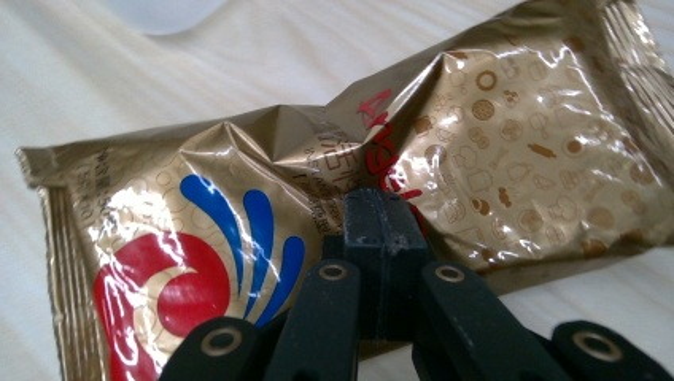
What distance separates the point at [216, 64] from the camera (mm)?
146 mm

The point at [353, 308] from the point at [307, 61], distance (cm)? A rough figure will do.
11 cm

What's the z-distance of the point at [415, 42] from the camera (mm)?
147 mm

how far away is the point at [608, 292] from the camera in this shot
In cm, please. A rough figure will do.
11 cm

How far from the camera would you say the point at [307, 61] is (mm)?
145 mm

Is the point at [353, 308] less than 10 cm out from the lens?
yes

